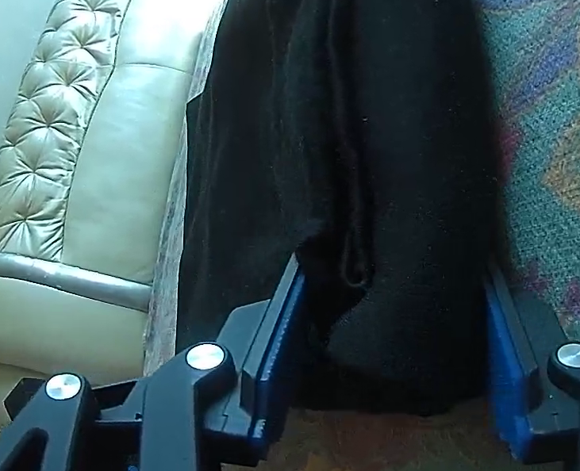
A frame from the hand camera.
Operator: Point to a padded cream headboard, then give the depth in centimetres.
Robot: <76, 73>, 137.3 cm
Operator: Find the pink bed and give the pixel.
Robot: not visible
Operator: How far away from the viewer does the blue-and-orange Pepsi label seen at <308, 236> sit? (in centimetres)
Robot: no blue-and-orange Pepsi label in this image
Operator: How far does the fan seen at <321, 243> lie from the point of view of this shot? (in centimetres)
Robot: not in frame
